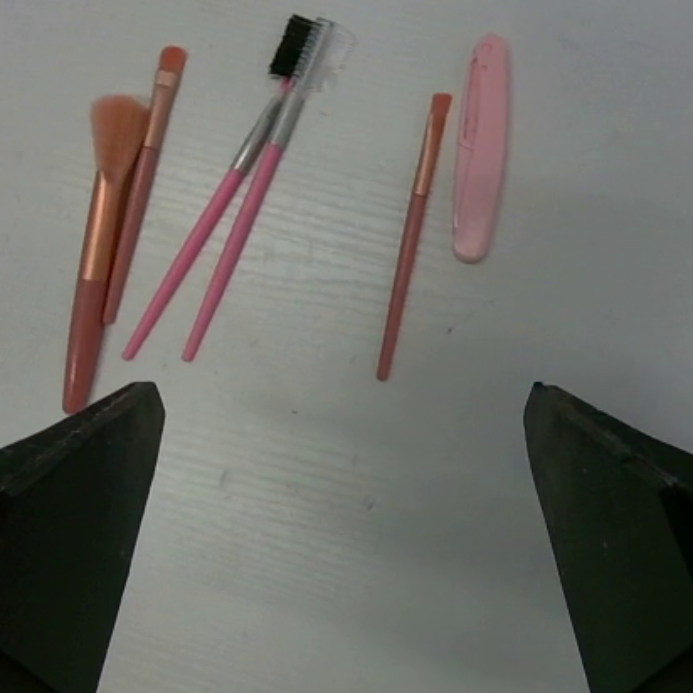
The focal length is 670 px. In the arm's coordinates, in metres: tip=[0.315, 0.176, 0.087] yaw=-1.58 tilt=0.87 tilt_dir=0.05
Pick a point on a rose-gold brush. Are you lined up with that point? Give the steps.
Rose-gold brush: pixel (118, 115)
Where the gripper would land if lowered vertically: (363, 367)
Error right in the picture ≈ -0.085 m
Error up in the picture ≈ 0.090 m
Picture right, in the arm's axes = (cos(yaw), sin(yaw)) = (cos(-1.58), sin(-1.58)) = (-0.009, -1.000)
Picture up, in the arm's axes = (-sin(yaw), cos(yaw)) = (1.000, -0.009)
Move = error right · picture right + error up · picture up = -0.085 · (-0.009, -1.000) + 0.090 · (1.000, -0.009) = (0.091, 0.084) m
Goal = tip + move = (0.315, 0.176) + (0.091, 0.084) = (0.406, 0.260) m
Length of the move = √(0.091² + 0.084²) = 0.124 m
Lined up (within 0.02 m)? 0.124 ≥ 0.02, so no
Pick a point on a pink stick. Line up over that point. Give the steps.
Pink stick: pixel (246, 219)
Where the gripper would land if lowered vertically: (363, 367)
Error right in the picture ≈ -0.041 m
Error up in the picture ≈ 0.053 m
Picture right, in the arm's axes = (cos(yaw), sin(yaw)) = (cos(-1.58), sin(-1.58)) = (-0.009, -1.000)
Picture up, in the arm's axes = (-sin(yaw), cos(yaw)) = (1.000, -0.009)
Move = error right · picture right + error up · picture up = -0.041 · (-0.009, -1.000) + 0.053 · (1.000, -0.009) = (0.053, 0.041) m
Goal = tip + move = (0.315, 0.176) + (0.053, 0.041) = (0.368, 0.217) m
Length of the move = √(0.053² + 0.041²) = 0.067 m
Already lined up (within 0.02 m)? 0.067 ≥ 0.02, so no
